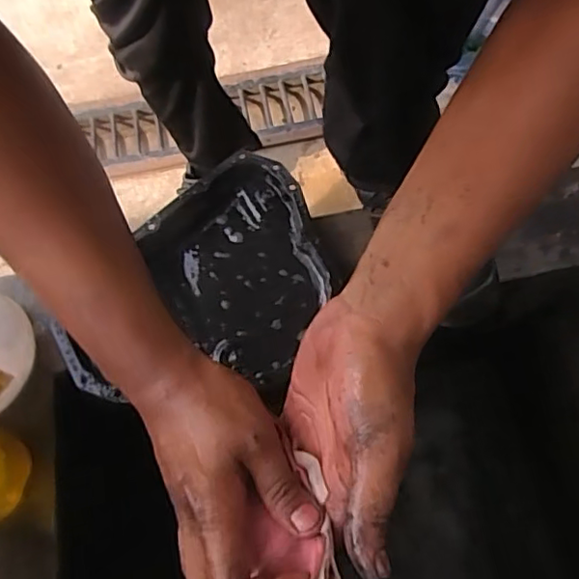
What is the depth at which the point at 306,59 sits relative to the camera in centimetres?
139.7

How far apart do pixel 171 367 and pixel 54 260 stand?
8.8 cm

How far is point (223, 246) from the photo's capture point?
0.67m

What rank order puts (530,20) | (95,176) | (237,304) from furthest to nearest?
(237,304), (95,176), (530,20)

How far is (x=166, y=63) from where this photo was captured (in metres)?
0.73

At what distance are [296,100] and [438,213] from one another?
1184mm

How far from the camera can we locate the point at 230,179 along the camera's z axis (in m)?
0.69

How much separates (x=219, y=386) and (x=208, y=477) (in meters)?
0.05

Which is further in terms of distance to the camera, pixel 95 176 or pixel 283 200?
pixel 283 200

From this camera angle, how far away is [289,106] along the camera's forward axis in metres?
1.41

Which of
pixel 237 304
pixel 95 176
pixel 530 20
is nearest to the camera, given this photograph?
pixel 530 20

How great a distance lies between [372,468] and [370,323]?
0.07m

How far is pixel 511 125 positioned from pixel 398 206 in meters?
0.07

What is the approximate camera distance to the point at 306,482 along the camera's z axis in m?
0.34

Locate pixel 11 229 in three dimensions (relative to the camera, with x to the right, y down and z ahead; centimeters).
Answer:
(-15.2, -3.5, 32.7)

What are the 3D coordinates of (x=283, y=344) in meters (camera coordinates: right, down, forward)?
(-0.004, 0.055, 0.627)

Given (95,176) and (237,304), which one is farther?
(237,304)

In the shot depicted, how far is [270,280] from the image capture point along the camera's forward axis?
0.65 metres

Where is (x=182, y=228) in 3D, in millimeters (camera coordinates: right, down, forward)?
(-119, -73, 667)

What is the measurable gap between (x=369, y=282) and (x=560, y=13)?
6.69 inches

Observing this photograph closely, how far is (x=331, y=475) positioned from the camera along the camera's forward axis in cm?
32.7

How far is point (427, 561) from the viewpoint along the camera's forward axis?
103.1cm
